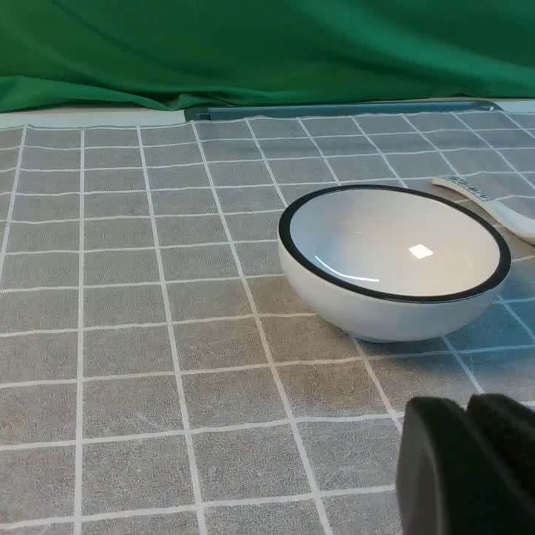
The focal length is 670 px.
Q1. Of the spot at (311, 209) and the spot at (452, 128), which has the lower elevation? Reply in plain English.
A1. The one that's lower is the spot at (452, 128).

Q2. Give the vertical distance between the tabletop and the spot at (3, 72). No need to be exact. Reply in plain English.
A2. The spot at (3, 72) is 3 cm above the tabletop.

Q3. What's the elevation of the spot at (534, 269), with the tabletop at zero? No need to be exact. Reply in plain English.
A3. Relative to the tabletop, the height of the spot at (534, 269) is 0 cm.

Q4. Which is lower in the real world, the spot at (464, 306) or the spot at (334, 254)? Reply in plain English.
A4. Of the spot at (464, 306) and the spot at (334, 254), the spot at (334, 254) is lower.

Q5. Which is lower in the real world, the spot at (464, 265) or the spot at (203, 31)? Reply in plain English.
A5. The one that's lower is the spot at (464, 265).

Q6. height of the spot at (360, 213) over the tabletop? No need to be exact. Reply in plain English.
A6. The spot at (360, 213) is 4 cm above the tabletop.

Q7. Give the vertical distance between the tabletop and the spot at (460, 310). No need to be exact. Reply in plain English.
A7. Measured up from the tabletop, the spot at (460, 310) is at 5 cm.

